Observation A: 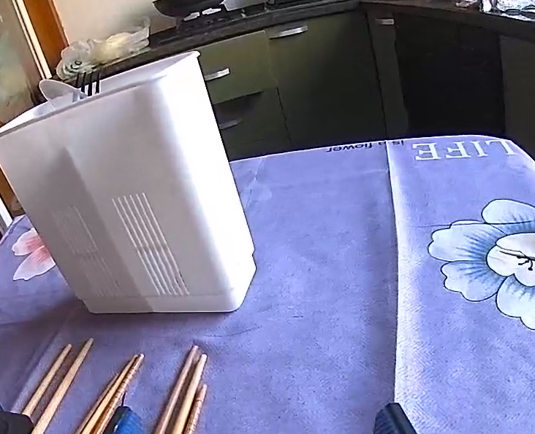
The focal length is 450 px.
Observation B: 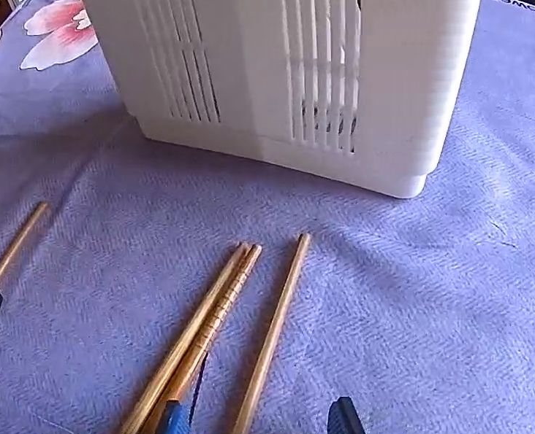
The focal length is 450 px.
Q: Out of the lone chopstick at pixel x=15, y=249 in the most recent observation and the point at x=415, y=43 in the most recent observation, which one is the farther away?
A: the lone chopstick at pixel x=15, y=249 in the most recent observation
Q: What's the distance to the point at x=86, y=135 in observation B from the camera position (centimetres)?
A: 21.7 cm
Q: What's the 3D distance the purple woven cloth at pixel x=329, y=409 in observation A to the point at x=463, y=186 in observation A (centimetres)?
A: 23.9 cm
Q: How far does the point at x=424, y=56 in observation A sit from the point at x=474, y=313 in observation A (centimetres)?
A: 112.8 cm
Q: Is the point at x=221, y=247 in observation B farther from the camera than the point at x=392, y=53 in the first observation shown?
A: no
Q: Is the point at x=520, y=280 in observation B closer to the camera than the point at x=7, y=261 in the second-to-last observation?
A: yes
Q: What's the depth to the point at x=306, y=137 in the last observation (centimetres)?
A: 16.5 cm
